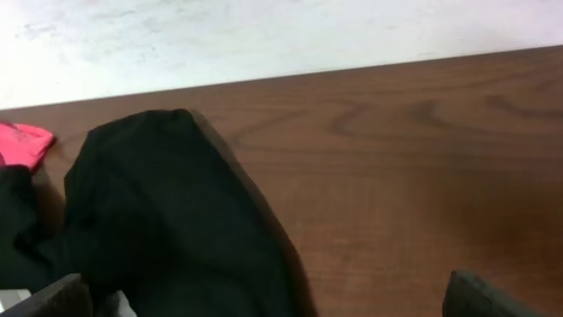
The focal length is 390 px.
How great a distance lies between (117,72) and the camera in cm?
58.8

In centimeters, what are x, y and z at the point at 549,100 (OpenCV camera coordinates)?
(26.5, -5.8, 39.8)

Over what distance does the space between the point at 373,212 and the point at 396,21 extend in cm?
21.5

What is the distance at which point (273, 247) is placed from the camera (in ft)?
1.248

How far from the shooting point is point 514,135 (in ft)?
1.274

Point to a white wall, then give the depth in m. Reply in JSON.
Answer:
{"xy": [244, 5], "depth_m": 0.454}

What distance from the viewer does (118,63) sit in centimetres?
57.0

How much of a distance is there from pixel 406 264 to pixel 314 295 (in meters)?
0.088

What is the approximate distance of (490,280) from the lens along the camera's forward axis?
0.325 m

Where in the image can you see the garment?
[183, 223]

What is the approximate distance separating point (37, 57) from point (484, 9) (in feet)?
2.017

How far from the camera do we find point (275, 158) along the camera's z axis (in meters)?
0.462

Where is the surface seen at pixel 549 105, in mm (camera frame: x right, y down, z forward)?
(264, -52, 395)

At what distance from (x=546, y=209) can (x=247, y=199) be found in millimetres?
276

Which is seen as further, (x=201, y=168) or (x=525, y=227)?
(x=201, y=168)

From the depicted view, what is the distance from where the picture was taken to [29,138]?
0.630 m

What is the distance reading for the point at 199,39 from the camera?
0.507m

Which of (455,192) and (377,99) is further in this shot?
(377,99)

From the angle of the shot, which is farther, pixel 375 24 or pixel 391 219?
pixel 375 24
